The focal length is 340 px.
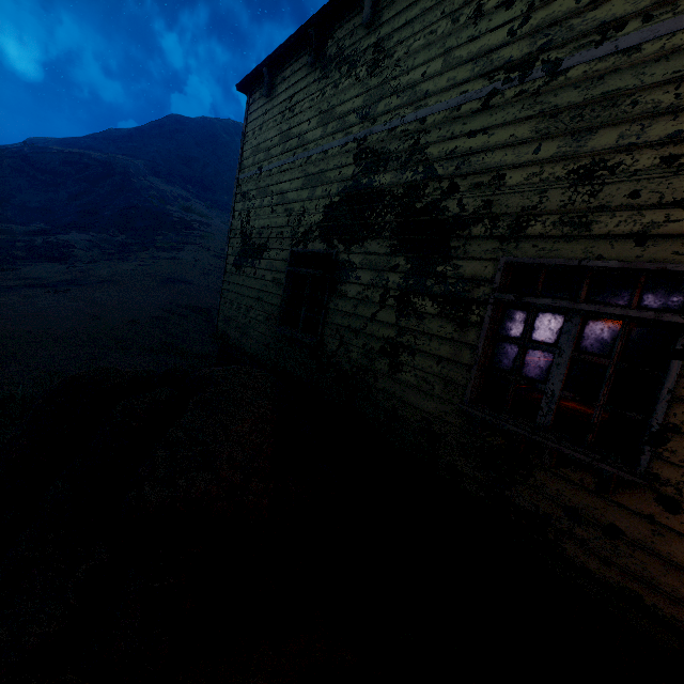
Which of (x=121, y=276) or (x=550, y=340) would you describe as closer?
(x=550, y=340)

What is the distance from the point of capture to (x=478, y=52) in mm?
3578

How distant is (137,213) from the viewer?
25203 millimetres

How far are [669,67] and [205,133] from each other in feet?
171

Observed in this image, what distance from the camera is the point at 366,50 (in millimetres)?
5008

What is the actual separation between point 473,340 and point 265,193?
5.74 m

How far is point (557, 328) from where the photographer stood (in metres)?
11.7

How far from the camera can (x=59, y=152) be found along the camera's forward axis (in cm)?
2878

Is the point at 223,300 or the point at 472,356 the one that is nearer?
the point at 472,356

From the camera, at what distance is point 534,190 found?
306 cm

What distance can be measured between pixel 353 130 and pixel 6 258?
2197 cm

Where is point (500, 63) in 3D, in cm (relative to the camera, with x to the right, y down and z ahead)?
(157, -275, 338)

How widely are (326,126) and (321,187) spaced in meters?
1.01

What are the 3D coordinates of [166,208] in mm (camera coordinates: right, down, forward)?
(-14008, -10602, 27250)

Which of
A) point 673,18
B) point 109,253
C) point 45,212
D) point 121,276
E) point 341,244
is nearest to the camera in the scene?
point 673,18

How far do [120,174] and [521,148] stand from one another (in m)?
34.7

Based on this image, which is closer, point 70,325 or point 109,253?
point 70,325

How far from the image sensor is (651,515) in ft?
7.70

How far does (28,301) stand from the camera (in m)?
11.3

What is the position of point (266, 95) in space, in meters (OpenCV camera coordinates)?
(-1.62, -5.30, 7.36)

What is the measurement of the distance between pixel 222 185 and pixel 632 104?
139 ft

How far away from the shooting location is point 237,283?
810 centimetres

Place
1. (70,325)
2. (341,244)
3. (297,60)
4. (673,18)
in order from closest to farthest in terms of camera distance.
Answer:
(673,18)
(341,244)
(297,60)
(70,325)
